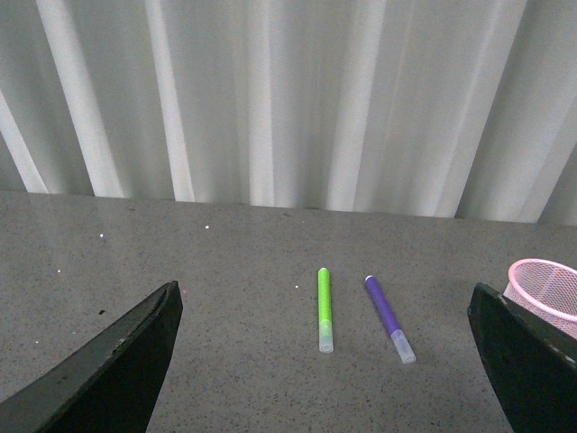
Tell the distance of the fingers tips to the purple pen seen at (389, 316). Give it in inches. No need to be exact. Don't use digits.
Fifteen inches

